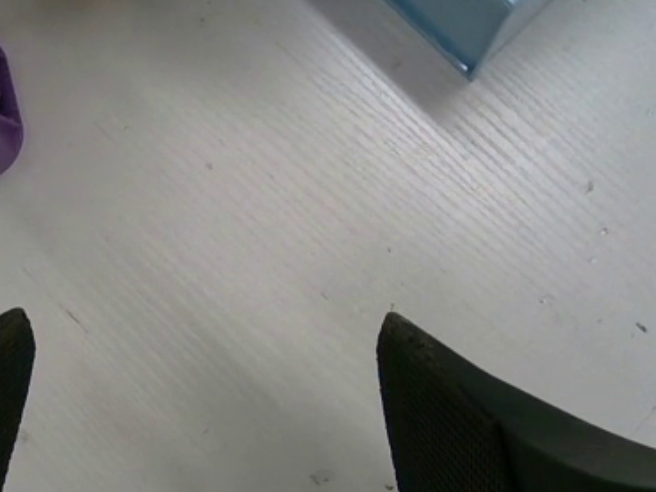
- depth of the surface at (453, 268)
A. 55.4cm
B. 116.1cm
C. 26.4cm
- C.
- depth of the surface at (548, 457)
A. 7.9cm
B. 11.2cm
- A.
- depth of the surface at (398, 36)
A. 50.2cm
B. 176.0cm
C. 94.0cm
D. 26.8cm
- D.
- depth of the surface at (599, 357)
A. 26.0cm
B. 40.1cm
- A.
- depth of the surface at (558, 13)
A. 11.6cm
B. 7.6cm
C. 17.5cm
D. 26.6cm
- D.
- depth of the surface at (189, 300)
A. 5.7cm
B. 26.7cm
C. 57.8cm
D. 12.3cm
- B.
